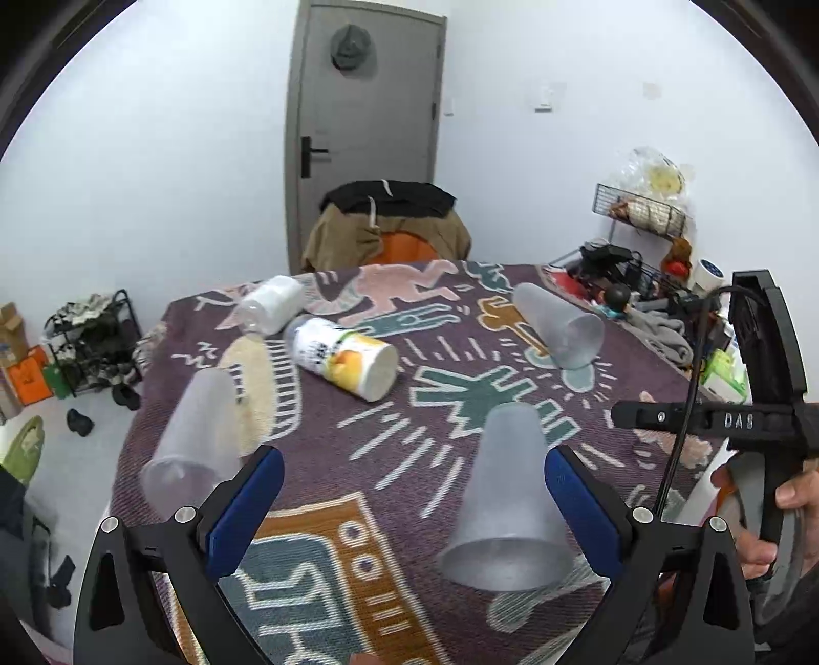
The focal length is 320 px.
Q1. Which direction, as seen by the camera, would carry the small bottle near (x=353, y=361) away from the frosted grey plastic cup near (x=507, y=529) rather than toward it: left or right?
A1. left

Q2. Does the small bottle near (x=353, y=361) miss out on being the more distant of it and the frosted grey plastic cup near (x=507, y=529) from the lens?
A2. no

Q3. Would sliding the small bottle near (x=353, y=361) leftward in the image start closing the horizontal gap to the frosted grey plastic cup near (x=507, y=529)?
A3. no

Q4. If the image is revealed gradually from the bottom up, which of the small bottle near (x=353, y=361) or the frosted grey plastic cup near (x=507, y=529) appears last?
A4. the small bottle

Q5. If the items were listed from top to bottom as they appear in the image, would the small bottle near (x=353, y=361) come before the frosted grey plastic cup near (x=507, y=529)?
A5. yes

